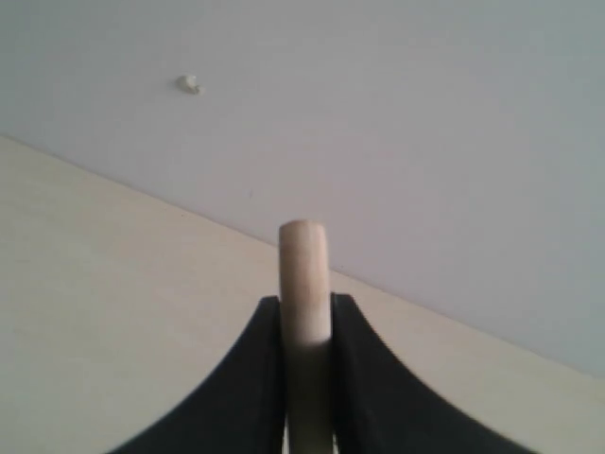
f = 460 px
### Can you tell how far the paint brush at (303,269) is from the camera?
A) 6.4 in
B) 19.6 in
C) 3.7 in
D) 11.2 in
C

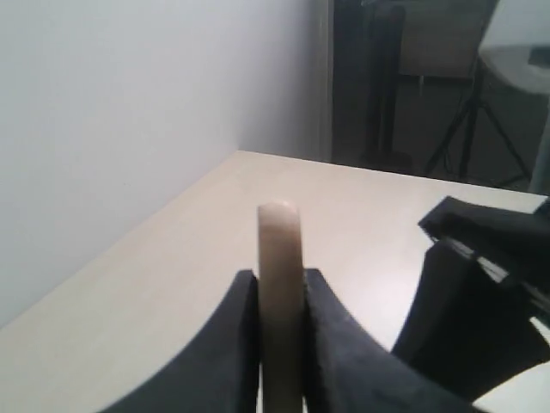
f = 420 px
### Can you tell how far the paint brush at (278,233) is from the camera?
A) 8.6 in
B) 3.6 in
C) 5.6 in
B

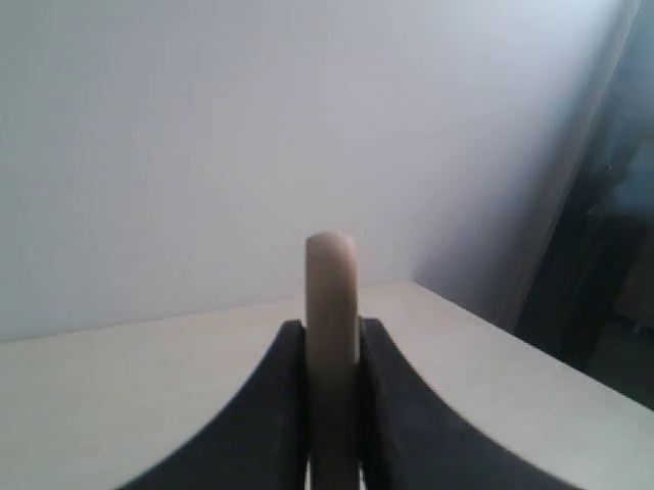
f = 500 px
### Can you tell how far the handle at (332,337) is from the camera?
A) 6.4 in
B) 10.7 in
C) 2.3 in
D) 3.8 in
D

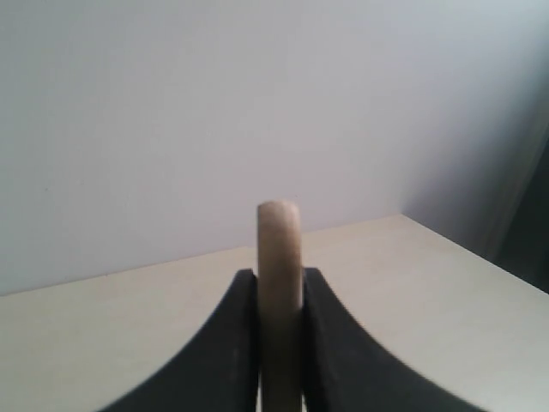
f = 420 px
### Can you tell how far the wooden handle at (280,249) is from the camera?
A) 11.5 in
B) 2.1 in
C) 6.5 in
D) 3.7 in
D

